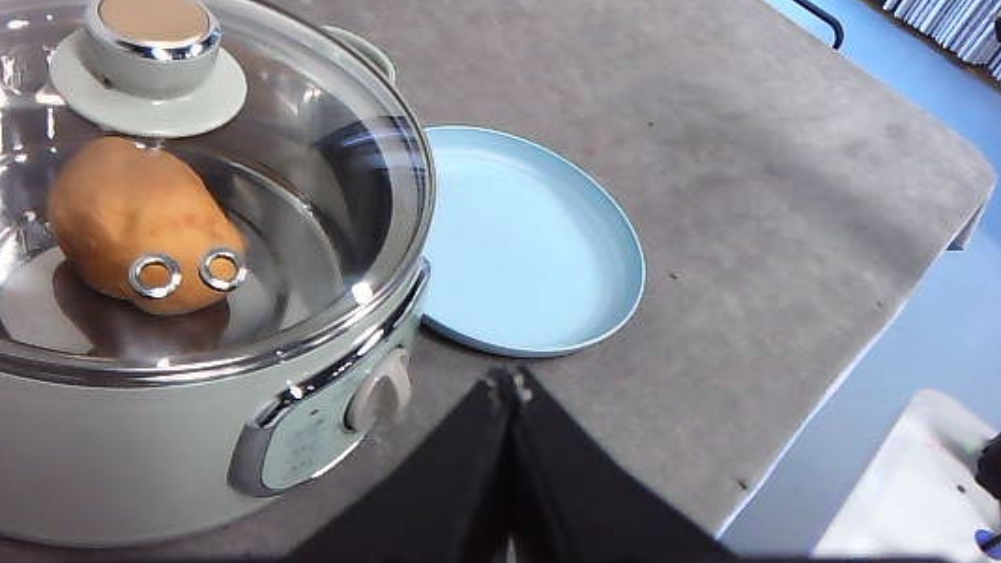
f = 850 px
> Tell me if the tan potato seen at (x=126, y=202) is wider than 4 cm. Answer yes or no.
yes
> Can you estimate how far the lid seen at (x=30, y=64) is from the plate seen at (x=534, y=251)?
about 31.1 cm
